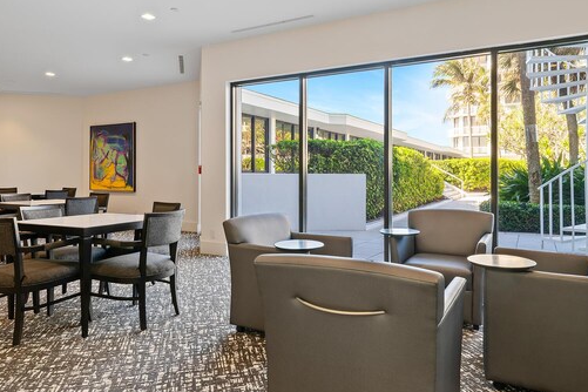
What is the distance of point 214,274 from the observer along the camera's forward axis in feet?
16.9

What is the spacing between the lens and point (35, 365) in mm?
2704

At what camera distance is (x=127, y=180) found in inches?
384

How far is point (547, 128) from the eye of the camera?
4457 mm

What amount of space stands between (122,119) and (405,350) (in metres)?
9.84

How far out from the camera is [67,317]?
11.9ft

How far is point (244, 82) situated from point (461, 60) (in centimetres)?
317

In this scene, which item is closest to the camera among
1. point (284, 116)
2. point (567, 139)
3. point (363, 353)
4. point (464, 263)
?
point (363, 353)

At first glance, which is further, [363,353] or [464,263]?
[464,263]

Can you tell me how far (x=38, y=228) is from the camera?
3363 millimetres

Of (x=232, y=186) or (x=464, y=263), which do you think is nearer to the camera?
(x=464, y=263)

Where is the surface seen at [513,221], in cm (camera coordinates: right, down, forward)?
(250, 29, 451)

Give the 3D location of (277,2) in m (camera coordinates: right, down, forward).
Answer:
(-0.19, -2.26, 4.76)

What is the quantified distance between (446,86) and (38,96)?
9.77 metres

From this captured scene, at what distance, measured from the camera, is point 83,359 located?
110 inches

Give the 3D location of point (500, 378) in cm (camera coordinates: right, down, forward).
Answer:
(115, 102, 223)

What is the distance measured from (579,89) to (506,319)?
12.0 ft

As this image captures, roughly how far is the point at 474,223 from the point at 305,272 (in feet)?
9.04

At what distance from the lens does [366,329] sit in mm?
1467

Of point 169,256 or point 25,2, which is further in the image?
point 25,2

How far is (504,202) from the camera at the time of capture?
4.51 meters

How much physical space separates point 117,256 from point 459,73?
4215 millimetres

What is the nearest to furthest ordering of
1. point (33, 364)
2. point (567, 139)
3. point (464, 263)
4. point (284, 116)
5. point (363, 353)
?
point (363, 353) < point (33, 364) < point (464, 263) < point (567, 139) < point (284, 116)
